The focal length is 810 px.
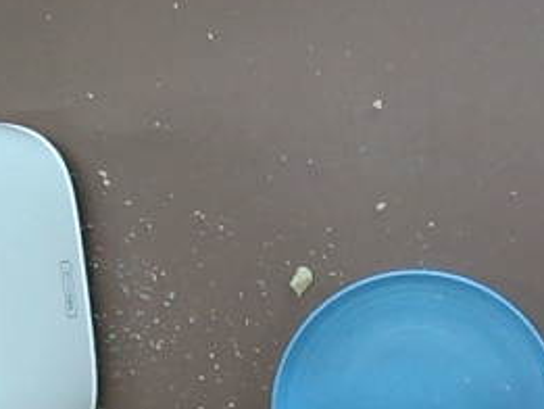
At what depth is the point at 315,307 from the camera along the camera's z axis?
564 mm

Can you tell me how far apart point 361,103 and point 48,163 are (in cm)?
21.1

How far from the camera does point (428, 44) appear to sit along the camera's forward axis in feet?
1.824

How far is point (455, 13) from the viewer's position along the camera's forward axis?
1.815ft

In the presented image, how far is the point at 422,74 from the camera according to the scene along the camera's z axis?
55.6 centimetres

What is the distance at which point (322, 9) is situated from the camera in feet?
1.871

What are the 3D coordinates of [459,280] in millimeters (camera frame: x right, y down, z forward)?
(125, 50, 525)

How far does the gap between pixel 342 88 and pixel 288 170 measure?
0.067 meters

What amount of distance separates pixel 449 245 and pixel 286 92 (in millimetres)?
153

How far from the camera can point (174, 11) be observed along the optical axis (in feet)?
1.934

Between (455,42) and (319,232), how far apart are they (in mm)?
159

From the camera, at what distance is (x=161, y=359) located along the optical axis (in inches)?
22.96

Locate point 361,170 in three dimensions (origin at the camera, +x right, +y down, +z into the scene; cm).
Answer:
(6.3, -2.3, 56.1)

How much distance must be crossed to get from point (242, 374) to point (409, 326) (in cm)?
12.4

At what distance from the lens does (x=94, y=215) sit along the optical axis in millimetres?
595

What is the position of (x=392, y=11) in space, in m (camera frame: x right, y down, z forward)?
(0.084, -0.130, 0.561)

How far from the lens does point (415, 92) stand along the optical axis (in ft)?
1.825

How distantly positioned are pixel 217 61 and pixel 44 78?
122mm
